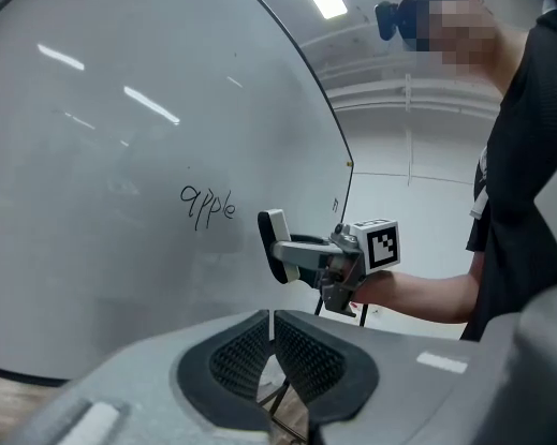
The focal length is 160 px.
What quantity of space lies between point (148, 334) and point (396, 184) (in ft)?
6.413

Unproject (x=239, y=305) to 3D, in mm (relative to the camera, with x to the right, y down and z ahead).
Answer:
(-88, 189, 336)

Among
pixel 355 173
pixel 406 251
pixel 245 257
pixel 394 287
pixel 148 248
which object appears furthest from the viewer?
pixel 355 173

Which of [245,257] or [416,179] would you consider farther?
[416,179]

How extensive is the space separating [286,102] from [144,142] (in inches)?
13.76

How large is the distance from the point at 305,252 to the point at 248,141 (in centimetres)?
23.7

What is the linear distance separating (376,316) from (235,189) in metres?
1.548

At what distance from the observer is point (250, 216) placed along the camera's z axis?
1.083 feet

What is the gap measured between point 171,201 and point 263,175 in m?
0.197

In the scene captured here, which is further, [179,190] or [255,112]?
[255,112]

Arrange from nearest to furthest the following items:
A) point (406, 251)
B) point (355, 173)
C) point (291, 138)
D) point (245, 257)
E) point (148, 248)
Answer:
point (148, 248)
point (245, 257)
point (291, 138)
point (406, 251)
point (355, 173)

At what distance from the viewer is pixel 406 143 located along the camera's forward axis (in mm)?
1476

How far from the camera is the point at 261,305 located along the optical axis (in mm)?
400

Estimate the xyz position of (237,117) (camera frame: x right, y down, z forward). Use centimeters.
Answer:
(-7.4, -19.6, 26.9)

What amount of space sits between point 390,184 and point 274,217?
1725 mm

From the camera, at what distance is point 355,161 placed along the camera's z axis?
1734 millimetres

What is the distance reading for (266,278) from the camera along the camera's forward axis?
0.401 metres

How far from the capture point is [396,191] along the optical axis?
1.413 meters

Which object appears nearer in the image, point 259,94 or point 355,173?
point 259,94

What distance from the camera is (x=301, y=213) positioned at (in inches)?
19.52

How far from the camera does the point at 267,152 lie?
1.128 ft

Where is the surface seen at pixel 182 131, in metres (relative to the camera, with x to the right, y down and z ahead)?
(-0.138, -0.136, 0.200)

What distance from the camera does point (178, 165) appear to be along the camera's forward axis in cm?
20.5
